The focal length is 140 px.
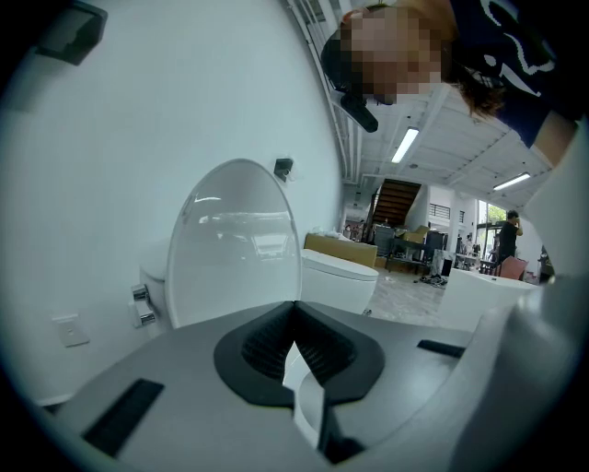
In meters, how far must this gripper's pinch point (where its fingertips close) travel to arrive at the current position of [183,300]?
0.165

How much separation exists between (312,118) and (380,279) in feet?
9.775

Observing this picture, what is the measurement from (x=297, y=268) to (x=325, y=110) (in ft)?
7.693

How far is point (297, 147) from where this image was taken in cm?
114.2

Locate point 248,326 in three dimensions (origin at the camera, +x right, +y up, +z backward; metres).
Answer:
(-0.025, -0.052, -0.067)

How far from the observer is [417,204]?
3.750 meters

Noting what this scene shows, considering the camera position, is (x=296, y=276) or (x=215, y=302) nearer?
(x=215, y=302)

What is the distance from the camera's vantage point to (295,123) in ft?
3.356

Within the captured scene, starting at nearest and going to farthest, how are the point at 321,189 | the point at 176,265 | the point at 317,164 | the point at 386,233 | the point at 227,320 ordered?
the point at 227,320
the point at 176,265
the point at 317,164
the point at 321,189
the point at 386,233

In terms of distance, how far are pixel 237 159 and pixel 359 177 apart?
490.0 centimetres

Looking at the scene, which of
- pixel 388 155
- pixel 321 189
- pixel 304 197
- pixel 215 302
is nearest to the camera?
pixel 215 302

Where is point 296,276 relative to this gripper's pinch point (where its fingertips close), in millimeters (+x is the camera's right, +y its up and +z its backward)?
(2, -83, -323)

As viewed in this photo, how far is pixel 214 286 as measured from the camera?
0.691 feet

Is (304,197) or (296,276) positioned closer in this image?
(296,276)

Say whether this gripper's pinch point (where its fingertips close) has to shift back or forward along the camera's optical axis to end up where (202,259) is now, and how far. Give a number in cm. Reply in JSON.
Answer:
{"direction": "forward", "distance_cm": 8.2}

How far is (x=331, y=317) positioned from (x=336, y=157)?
334.3 centimetres

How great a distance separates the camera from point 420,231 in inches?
133.26

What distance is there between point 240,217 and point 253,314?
225mm

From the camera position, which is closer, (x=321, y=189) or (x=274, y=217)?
(x=274, y=217)

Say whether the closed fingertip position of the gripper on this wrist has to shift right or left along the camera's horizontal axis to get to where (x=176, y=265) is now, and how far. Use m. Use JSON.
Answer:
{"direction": "left", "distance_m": 0.157}

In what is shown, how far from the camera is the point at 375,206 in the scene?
183.20 inches

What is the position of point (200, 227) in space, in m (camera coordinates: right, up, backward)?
(-0.140, 0.009, -0.187)

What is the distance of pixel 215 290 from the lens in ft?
0.691

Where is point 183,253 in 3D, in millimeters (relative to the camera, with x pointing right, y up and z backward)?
(-147, -28, -157)

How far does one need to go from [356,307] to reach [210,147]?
4.333ft

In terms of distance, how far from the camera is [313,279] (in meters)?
1.019

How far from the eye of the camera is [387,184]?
161.94 inches
